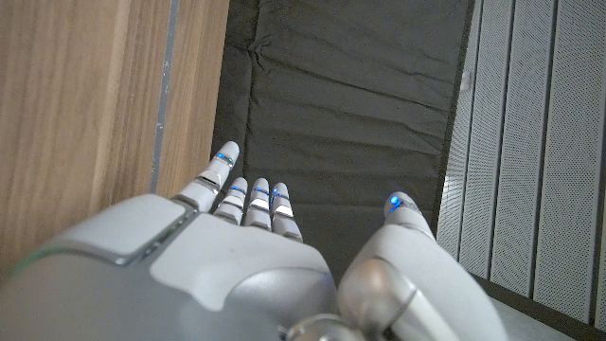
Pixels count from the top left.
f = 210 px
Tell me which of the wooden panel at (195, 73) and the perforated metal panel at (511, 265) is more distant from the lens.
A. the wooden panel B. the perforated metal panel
B.

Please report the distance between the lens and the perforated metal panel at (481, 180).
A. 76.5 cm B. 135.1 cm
B.

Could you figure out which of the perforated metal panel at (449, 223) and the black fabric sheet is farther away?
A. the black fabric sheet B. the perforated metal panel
B.

